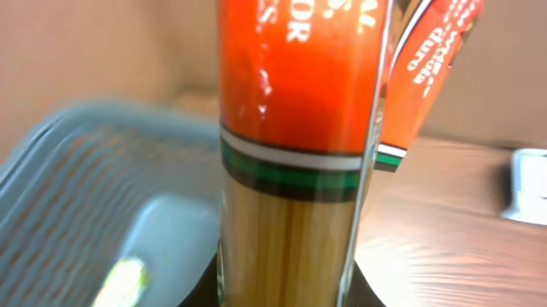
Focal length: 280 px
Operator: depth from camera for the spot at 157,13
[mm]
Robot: 556 millimetres
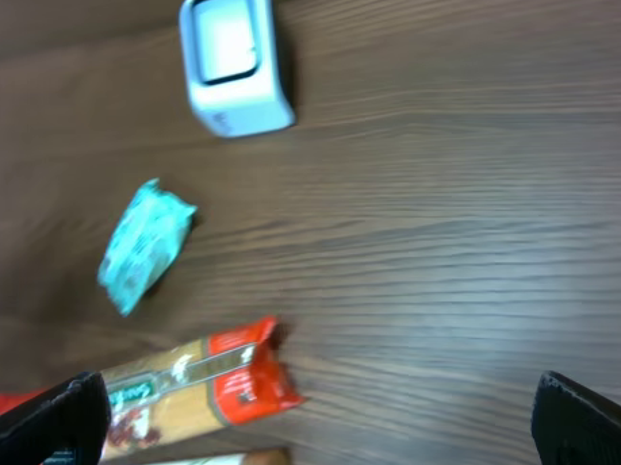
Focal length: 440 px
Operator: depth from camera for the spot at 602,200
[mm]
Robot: 323 millimetres
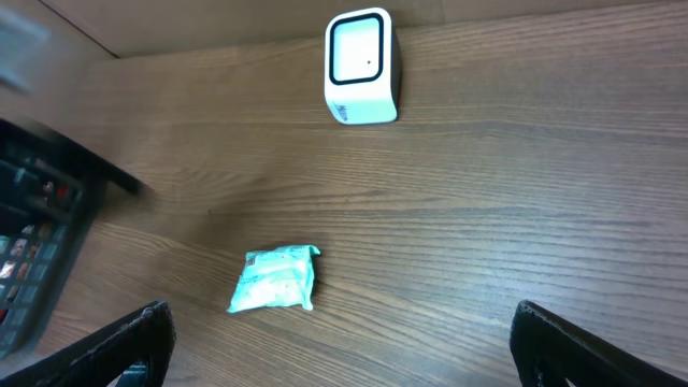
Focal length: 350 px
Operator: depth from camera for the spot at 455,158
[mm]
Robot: 416 millimetres
